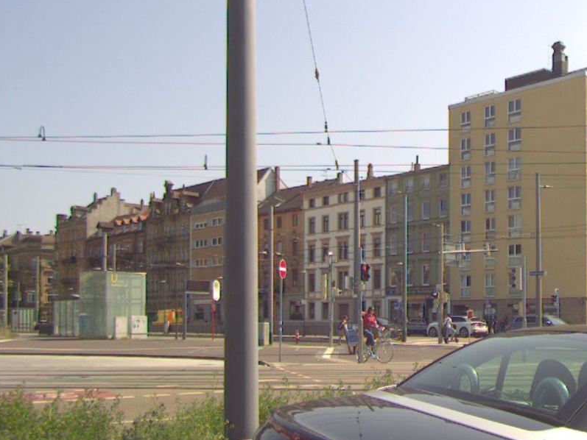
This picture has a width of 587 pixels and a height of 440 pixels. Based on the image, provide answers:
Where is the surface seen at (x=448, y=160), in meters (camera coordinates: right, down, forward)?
(16.13, -6.02, 74.92)

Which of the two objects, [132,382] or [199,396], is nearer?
[199,396]

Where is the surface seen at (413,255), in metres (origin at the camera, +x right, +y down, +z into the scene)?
(13.03, 3.64, 77.64)

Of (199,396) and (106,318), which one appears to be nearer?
(199,396)

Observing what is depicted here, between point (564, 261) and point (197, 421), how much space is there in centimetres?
6155

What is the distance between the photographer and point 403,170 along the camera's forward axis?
7992 centimetres

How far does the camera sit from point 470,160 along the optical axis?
72.7 meters

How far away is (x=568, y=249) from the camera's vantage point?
2484 inches

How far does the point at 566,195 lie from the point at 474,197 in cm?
1038

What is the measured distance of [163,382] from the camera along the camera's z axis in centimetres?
1553

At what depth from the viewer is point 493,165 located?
7055 centimetres

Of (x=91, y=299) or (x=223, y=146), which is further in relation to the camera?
(x=91, y=299)

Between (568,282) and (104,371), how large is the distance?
53364 mm

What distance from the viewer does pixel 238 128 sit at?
621cm

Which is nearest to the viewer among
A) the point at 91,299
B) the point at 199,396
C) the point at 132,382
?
the point at 199,396

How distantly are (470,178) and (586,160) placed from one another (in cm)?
1235

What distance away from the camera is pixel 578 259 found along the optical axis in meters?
62.3

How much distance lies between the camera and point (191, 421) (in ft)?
24.6

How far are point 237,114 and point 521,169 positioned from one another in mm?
65662

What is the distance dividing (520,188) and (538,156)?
11.2 feet

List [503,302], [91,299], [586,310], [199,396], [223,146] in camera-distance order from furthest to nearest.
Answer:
[503,302]
[586,310]
[91,299]
[199,396]
[223,146]

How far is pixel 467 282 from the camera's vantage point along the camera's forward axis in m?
71.6

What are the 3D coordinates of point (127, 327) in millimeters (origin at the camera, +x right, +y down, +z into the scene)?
(-10511, 6660, 47882)
